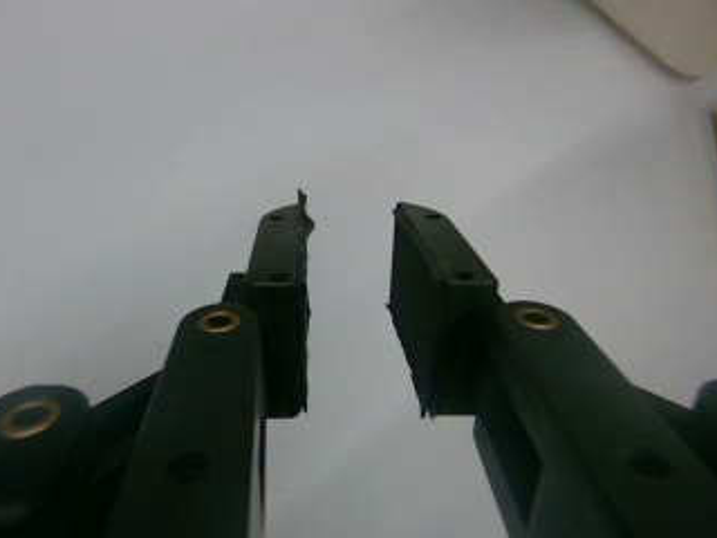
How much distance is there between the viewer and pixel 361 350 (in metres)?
0.203

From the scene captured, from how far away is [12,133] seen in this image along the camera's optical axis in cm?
20.7

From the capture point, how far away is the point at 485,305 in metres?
0.085

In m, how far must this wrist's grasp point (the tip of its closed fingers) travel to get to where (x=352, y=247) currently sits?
0.115

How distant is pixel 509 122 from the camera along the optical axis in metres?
0.279

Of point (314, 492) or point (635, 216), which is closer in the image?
point (314, 492)

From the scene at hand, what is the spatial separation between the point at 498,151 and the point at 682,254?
4.27 inches

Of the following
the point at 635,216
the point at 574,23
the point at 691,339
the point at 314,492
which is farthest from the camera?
the point at 574,23

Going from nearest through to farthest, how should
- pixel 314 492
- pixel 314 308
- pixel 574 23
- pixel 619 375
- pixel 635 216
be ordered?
pixel 619 375, pixel 314 492, pixel 314 308, pixel 635 216, pixel 574 23

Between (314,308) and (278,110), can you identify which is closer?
(314,308)

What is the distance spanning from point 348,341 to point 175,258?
8.1cm

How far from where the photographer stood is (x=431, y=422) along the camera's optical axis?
0.197 m

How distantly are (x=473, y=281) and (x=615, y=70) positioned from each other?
0.995 feet

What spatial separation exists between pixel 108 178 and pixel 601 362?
0.208 meters

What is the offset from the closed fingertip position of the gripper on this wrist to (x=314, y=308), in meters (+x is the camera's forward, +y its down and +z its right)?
(0.098, 0.021, -0.015)

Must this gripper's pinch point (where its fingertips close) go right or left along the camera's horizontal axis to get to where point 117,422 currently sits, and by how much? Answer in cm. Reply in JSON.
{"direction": "left", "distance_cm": 3.0}

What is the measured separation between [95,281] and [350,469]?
0.409ft

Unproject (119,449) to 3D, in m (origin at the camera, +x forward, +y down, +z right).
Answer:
(0.064, 0.025, -0.032)

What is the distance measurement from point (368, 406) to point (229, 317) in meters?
0.126

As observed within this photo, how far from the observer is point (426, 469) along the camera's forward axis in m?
0.188

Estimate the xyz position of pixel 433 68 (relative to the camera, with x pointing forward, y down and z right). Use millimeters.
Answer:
(285, -116, 43)

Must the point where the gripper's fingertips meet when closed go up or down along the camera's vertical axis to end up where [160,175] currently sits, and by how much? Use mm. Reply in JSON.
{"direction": "up", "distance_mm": 38}

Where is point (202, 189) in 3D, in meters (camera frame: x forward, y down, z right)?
(0.217, -0.036, -0.071)

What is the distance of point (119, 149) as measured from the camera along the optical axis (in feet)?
0.709

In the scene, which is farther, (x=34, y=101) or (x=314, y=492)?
(x=34, y=101)

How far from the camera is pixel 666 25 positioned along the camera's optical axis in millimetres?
306

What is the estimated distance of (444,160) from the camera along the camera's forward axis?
0.257 metres
